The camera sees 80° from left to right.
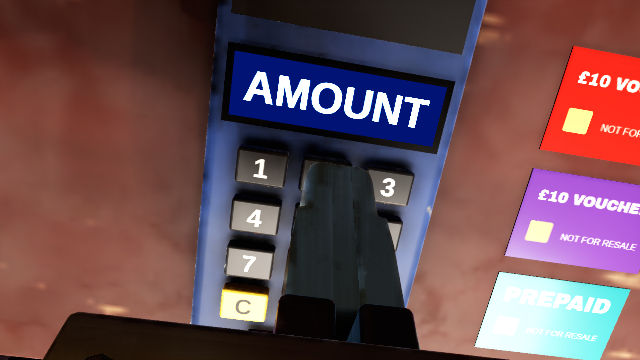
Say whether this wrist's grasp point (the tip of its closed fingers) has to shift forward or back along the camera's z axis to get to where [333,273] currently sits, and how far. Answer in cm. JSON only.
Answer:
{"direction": "back", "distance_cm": 4.6}

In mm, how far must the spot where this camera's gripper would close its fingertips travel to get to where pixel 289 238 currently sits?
56

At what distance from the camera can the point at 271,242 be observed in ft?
0.60

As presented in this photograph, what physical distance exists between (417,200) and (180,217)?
12.8cm

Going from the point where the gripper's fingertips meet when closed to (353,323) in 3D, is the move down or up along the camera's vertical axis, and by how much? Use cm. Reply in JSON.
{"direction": "down", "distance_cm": 2.1}

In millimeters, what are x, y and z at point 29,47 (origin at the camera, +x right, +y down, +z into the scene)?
(-141, -64, 186)

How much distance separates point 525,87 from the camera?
0.20 m

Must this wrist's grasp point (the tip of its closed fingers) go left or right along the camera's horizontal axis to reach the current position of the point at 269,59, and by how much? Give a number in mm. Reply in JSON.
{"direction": "left", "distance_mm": 24}

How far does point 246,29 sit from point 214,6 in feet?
0.14

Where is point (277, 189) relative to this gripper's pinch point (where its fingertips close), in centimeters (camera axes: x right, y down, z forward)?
(-2.3, -0.5, 4.3)

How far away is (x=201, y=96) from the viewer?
0.20m

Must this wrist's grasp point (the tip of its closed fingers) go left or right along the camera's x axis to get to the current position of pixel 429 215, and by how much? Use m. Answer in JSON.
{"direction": "right", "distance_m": 0.049}

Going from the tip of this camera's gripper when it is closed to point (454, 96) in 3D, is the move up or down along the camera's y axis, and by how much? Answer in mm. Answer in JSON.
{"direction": "up", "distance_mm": 46}

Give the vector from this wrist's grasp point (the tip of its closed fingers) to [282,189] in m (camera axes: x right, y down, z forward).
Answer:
(-0.020, -0.005, 0.043)

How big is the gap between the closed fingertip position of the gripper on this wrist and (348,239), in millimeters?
37

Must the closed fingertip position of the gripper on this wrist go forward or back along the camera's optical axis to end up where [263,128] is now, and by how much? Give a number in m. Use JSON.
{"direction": "forward", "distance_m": 0.035}

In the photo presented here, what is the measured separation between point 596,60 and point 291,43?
159 mm

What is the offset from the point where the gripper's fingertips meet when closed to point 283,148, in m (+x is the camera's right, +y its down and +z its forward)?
(-0.019, -0.024, 0.038)

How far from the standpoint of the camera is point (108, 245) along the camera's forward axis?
0.22 m

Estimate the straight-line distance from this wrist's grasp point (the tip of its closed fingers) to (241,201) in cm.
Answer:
5.3
